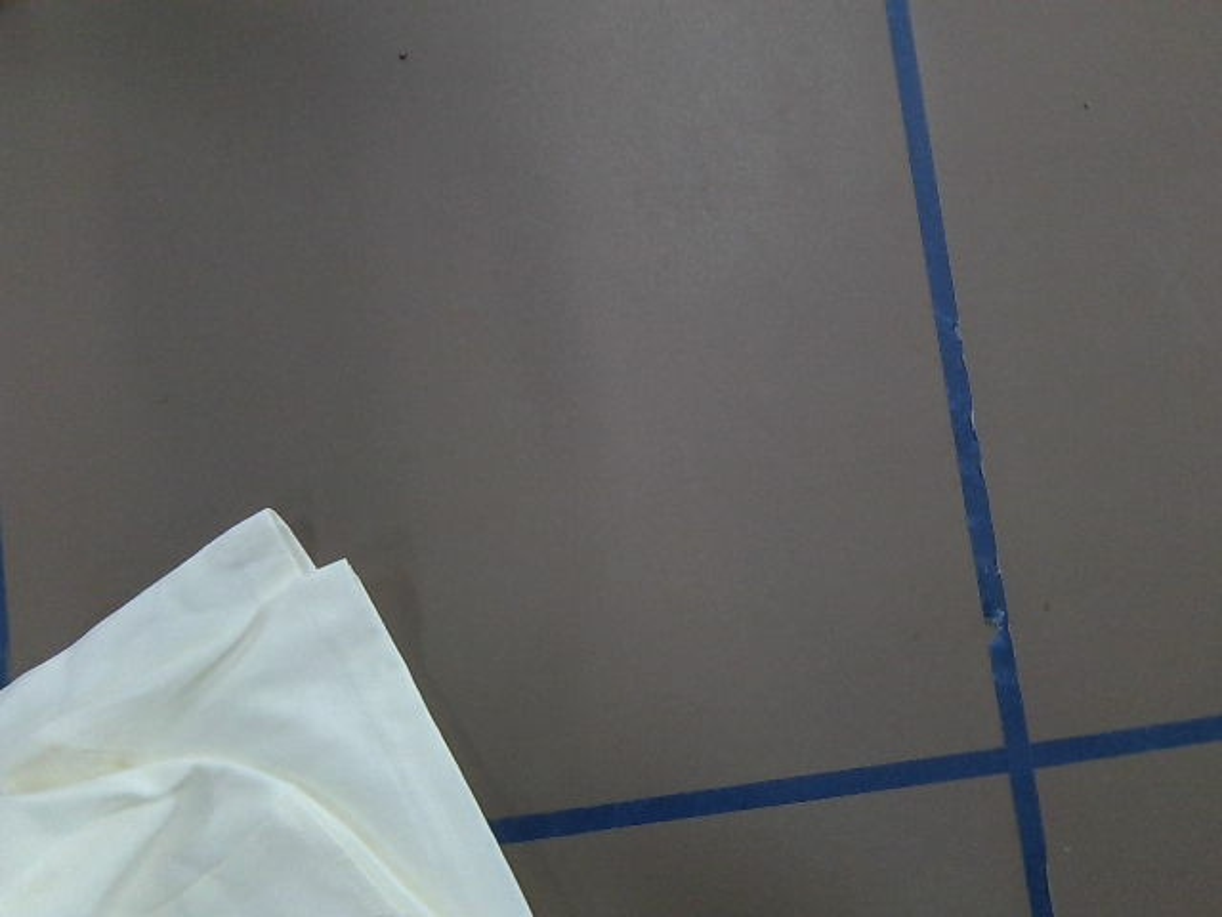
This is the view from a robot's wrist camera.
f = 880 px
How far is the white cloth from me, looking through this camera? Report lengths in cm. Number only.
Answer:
33.5
